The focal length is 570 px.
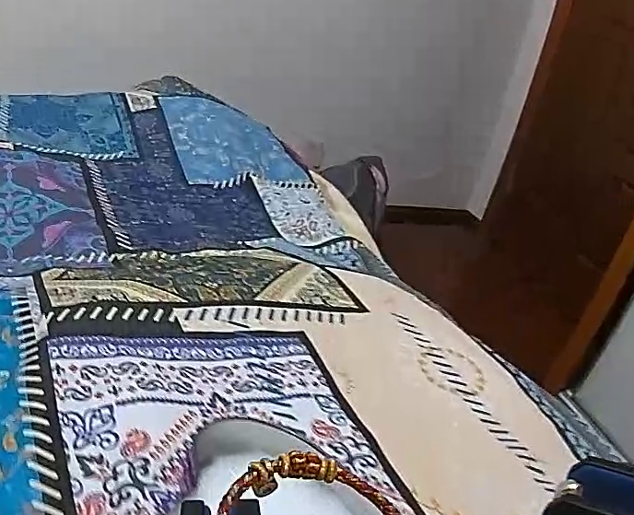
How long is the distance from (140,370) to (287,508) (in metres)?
0.119

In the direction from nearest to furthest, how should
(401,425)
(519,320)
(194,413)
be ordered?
(194,413)
(401,425)
(519,320)

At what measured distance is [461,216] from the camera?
2.377 metres

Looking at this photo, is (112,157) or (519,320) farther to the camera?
(519,320)

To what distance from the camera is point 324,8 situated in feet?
5.274

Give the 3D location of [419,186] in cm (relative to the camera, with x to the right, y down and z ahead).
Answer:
(40.5, -28.6, 220.4)

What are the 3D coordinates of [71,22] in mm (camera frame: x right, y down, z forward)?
(-585, -630, 1266)

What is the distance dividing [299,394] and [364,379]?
55mm

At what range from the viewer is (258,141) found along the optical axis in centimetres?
83.3

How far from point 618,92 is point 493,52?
0.508 meters

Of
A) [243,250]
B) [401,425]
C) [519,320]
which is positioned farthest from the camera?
[519,320]

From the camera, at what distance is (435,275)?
6.650 feet

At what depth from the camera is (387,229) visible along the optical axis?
216.3 cm

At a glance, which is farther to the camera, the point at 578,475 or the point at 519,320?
the point at 519,320

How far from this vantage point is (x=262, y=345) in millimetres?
353

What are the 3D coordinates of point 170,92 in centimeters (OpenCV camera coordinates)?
(-21.5, -26.2, 83.6)

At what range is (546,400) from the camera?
42.4 centimetres

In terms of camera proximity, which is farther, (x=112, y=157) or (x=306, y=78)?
(x=306, y=78)

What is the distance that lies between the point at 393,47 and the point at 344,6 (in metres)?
0.240

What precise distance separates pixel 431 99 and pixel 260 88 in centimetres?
67.7

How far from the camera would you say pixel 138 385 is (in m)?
0.279

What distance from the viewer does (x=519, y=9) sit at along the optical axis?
195.8 cm

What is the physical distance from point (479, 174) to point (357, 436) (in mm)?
2186
